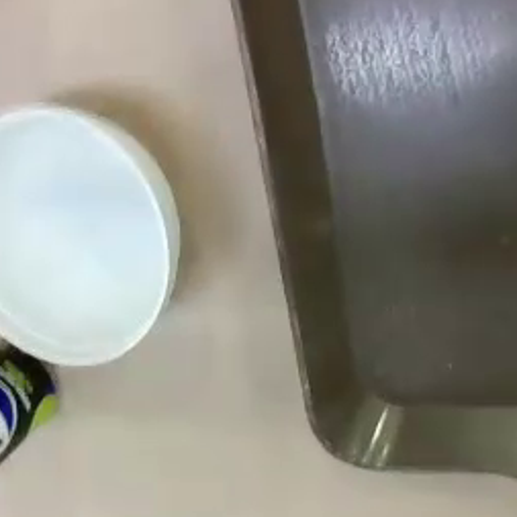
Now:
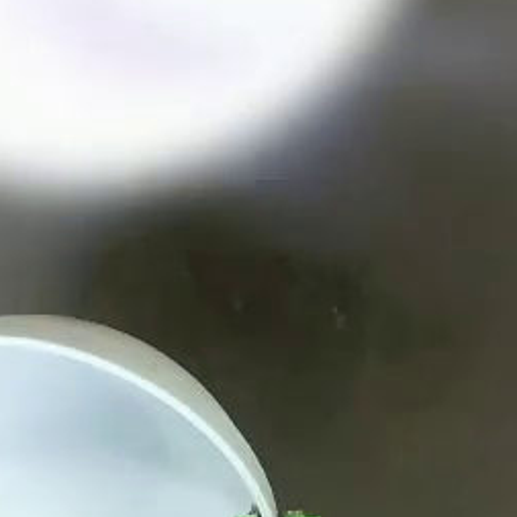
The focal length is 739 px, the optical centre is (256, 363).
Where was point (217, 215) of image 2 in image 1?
out of view
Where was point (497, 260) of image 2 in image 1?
out of view
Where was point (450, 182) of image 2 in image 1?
out of view
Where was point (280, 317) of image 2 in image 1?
out of view
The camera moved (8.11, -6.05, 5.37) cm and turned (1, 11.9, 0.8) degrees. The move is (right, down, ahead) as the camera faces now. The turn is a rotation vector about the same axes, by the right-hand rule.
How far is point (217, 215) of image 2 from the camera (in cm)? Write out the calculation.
Match in image 1: out of view, so can't triangulate
Depth by eye ≈ 21.7 cm
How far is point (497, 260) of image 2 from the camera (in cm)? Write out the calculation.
Match in image 1: out of view, so can't triangulate
Depth by eye ≈ 21.3 cm
